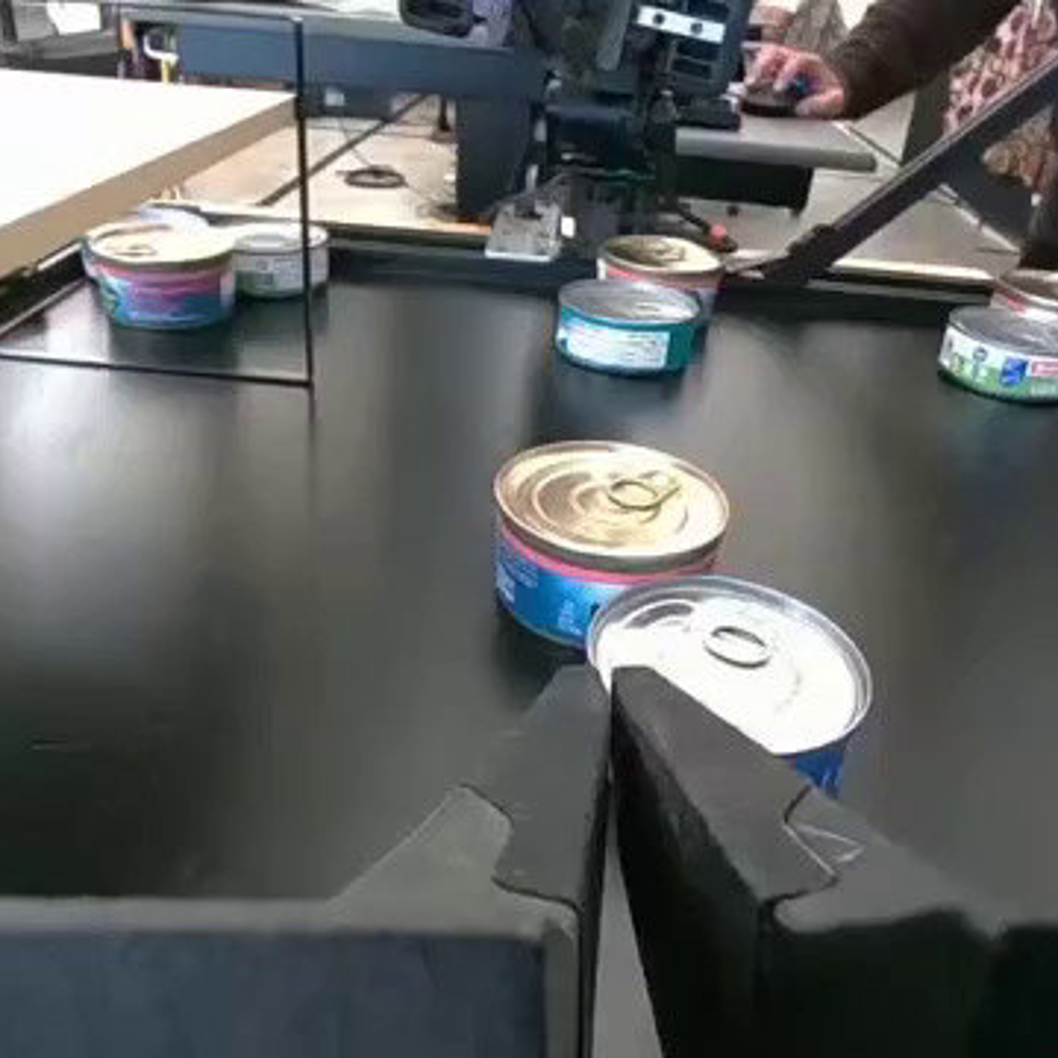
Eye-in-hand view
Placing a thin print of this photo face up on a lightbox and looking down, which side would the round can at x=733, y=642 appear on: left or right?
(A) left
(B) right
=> (B)
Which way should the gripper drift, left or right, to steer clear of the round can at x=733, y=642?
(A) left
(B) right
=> (A)
